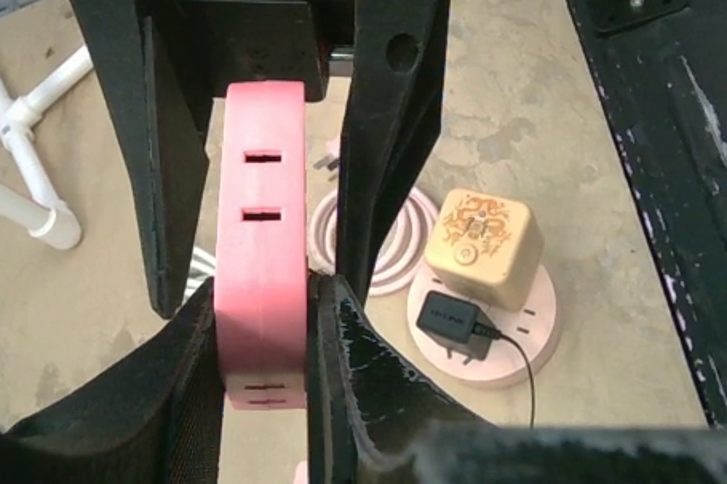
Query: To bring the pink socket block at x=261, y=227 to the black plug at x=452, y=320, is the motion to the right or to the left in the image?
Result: right
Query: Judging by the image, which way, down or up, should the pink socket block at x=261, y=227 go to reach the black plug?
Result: down
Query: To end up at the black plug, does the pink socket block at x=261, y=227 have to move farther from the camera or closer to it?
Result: farther
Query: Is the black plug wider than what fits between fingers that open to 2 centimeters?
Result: yep
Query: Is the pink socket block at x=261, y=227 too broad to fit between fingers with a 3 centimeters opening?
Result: nope
